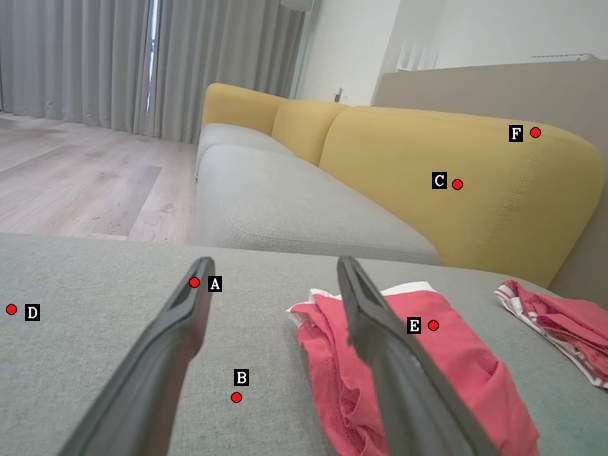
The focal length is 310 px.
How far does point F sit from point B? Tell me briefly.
About 0.850 m.

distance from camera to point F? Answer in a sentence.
The camera is 0.741 m from point F.

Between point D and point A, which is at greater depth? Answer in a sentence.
It would be point D.

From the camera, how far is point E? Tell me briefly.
About 0.265 m.

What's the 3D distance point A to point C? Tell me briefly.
Estimated: 0.888 m.

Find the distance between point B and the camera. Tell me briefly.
Roughly 0.203 m.

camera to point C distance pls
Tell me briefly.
Approximately 0.852 m.

